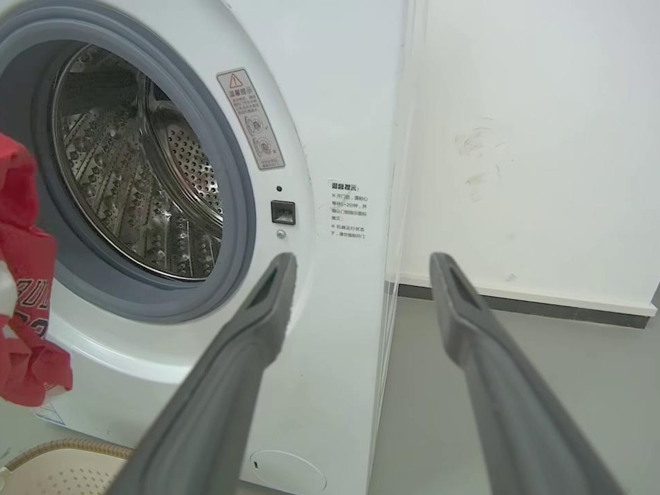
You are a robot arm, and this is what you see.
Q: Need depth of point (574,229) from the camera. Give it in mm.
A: It's 780 mm away.
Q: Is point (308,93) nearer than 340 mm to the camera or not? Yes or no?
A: yes
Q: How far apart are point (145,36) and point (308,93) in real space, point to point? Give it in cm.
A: Straight line: 15.0 cm.
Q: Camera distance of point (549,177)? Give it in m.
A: Its depth is about 0.747 m.
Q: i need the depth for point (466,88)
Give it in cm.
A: That's 71.8 cm.
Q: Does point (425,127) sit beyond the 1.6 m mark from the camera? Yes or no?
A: no
